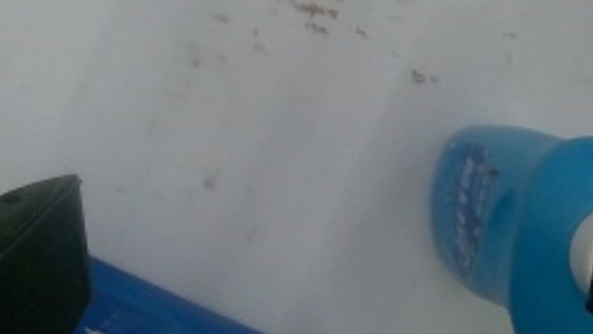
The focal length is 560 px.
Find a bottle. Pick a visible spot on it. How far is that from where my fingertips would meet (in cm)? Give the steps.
Where the fingertips would meet: pixel (330, 196), depth: about 11.4 cm
Bottle: pixel (522, 181), depth: about 19.8 cm
Forward = object depth - fingertip depth = 19.8 - 11.4 = 8.4 cm
Right of the fingertips: about 7.5 cm
Down from the fingertips: about 0.0 cm
Distance = sqrt(forward^2 + right^2 + down^2) = sqrt(8.4^2 + 7.5^2 + 0.0^2) = 11.3 cm
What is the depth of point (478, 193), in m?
0.241
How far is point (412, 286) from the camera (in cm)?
34.7
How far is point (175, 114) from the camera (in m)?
0.351
